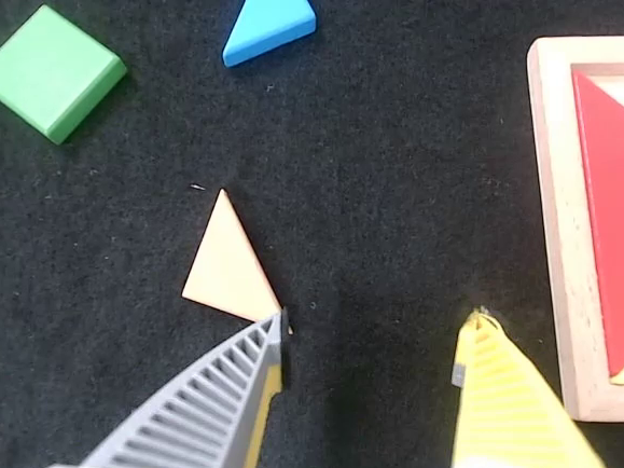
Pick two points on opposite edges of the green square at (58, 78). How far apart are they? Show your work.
Actual size ≈ 3.7 cm
Endpoints: (8, 39), (95, 106)
Size in pixels = √((95 - 8)² + (106 - 39)²) = 110 px
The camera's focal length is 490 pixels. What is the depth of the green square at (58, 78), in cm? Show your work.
Depth = focal length · actual size / size in pixels = 490 · 3.7 / 110 = 16.5 cm
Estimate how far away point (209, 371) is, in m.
0.105
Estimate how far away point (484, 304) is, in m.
0.149
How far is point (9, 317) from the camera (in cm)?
15.2
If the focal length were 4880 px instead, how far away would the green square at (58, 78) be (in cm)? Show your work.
Depth = focal length · actual size / size in pixels = 4880 · 3.7 / 110 = 164.1 cm
